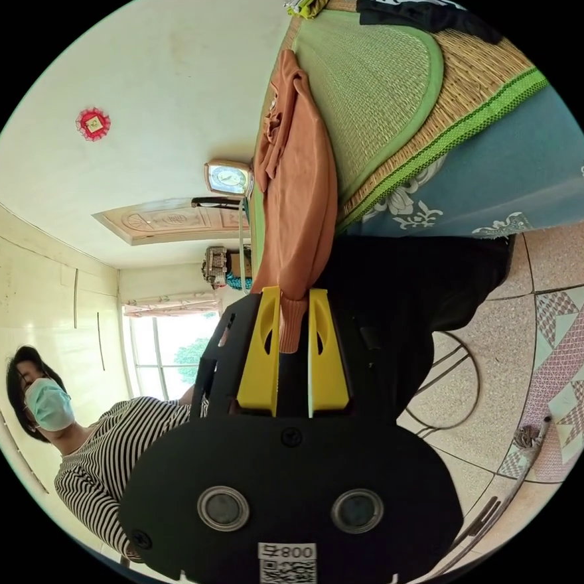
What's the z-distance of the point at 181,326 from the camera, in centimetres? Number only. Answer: 314.0
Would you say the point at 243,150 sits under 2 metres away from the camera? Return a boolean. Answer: true
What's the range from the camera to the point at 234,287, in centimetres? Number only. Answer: 301.4
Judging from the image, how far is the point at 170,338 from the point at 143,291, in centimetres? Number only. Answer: 104.3
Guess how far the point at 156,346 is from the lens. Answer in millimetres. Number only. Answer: 2978
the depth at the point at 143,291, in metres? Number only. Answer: 2.820
